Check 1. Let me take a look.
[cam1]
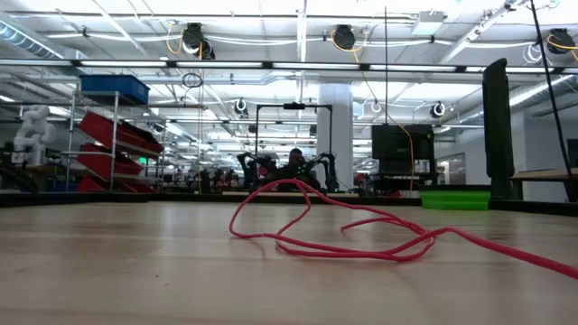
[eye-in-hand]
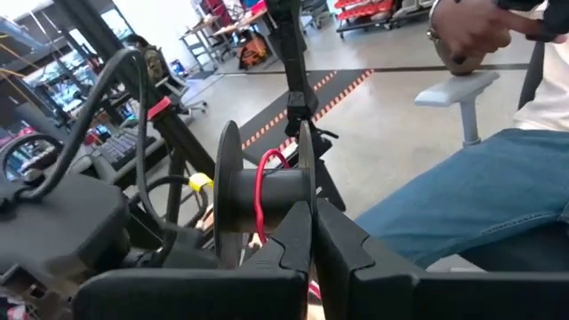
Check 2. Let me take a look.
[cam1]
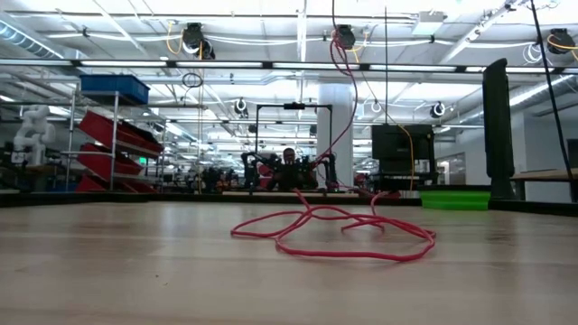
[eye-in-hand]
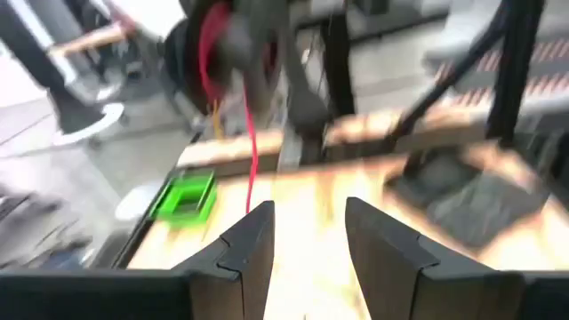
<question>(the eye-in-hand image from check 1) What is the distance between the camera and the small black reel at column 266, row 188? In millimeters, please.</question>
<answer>121</answer>
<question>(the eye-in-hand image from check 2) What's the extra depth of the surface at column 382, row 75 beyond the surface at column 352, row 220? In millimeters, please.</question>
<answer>2547</answer>
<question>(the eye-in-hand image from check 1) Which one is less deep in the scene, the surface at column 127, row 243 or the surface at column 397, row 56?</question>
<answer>surface at column 127, row 243</answer>
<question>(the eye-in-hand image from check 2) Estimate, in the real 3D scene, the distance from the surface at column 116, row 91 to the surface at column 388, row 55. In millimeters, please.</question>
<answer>2835</answer>
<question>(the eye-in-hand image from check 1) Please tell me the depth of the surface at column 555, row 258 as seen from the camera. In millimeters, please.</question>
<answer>535</answer>
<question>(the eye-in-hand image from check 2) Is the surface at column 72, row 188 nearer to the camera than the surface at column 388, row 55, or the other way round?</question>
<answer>surface at column 72, row 188</answer>
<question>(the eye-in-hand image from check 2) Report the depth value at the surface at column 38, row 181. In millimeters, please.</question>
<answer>2656</answer>
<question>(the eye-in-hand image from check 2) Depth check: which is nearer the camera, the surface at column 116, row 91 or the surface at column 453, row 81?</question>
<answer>surface at column 453, row 81</answer>
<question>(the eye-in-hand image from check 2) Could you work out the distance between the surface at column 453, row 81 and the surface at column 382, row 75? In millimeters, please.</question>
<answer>2332</answer>
